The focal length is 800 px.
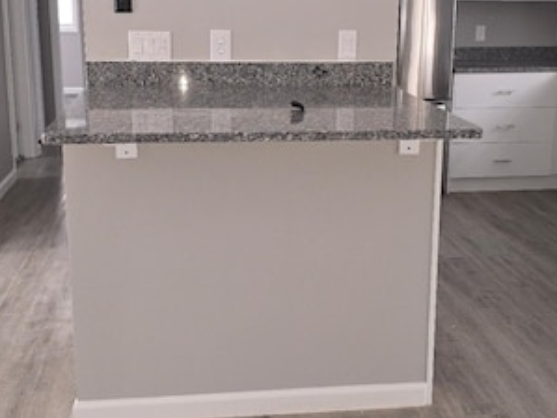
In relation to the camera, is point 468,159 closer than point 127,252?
No

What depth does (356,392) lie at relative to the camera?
2838mm

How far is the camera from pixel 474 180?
18.7 feet

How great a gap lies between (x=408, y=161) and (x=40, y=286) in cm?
212

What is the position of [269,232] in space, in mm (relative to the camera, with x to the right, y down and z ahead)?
(-30, 76, 2694)

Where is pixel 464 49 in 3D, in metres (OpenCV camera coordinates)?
(1.42, -1.21, 6.03)

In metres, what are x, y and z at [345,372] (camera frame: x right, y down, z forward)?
(0.24, 0.57, 2.83)

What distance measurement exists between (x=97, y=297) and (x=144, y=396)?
380mm

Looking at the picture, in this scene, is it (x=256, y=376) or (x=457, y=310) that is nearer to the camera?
(x=256, y=376)

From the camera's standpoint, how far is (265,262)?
2717 mm

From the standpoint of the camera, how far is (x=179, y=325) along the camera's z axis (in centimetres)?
273

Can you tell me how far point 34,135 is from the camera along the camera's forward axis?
22.6ft

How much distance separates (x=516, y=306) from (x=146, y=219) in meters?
1.94

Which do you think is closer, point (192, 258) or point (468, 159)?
point (192, 258)

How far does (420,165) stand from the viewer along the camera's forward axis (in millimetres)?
2691

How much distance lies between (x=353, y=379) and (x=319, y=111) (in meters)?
0.97

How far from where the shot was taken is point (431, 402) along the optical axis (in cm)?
287

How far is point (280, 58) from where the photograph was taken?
9.40ft

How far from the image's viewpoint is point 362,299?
109 inches

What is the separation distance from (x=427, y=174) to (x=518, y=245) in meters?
2.11

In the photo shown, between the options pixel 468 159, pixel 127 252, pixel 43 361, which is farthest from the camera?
pixel 468 159

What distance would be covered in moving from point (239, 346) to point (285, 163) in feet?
2.12

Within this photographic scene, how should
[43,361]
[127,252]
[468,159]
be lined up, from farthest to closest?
[468,159] → [43,361] → [127,252]
